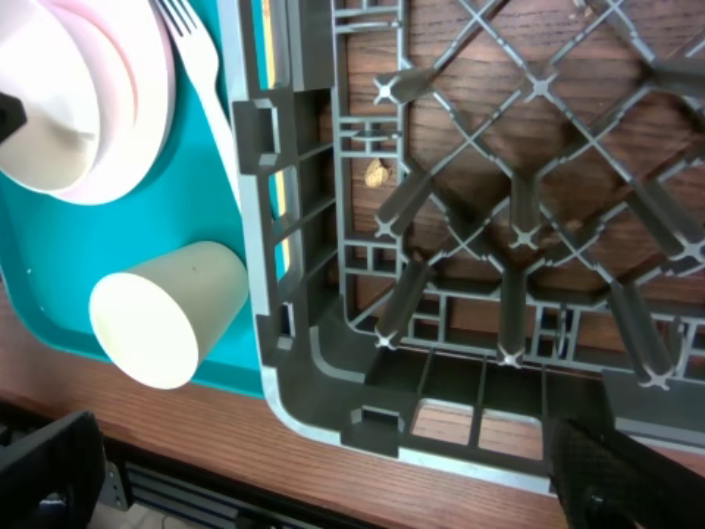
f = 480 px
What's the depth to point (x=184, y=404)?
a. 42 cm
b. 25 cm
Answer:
a. 42 cm
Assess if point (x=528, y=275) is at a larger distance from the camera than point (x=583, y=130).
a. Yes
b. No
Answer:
a. Yes
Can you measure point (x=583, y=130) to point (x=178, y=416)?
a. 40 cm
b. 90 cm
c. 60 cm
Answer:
a. 40 cm
